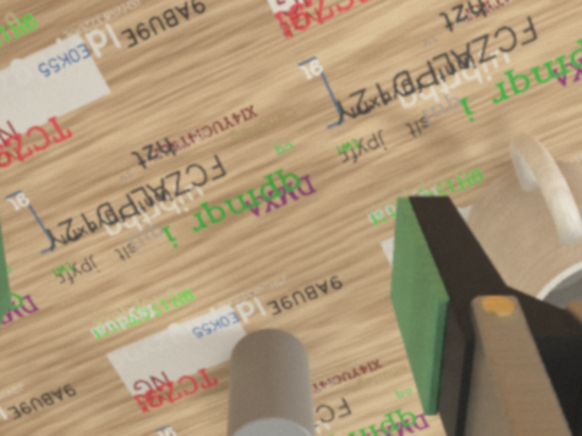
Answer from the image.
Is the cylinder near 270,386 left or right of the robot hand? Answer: Right, as far as I can tell.
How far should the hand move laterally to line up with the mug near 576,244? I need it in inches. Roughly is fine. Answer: Approximately 6 inches to the right.
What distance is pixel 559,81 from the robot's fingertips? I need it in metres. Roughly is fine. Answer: About 0.29 metres straight-line.
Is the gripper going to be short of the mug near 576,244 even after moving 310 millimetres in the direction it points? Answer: No
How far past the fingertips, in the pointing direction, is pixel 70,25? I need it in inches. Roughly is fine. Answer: 10 inches from the fingertips.
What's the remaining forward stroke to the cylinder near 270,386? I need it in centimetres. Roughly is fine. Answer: Roughly 19 centimetres ahead of the tips.
